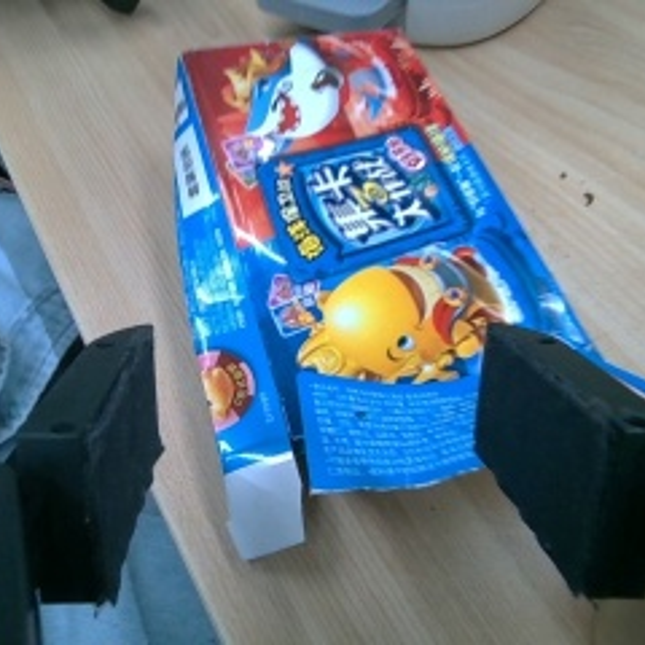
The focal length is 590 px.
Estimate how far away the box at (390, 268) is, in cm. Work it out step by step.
True size: about 11.2 cm
Opposite edges: (189, 311), (528, 240)
Size in pixels = sqrt((528 - 189)^2 + (311 - 240)^2) = 346 px
Distance = focal length * true size / size in pixels = 590 * 11.2 / 346 = 19.1 cm
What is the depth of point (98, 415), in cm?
7.3
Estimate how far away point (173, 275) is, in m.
0.228
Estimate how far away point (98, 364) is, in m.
0.086
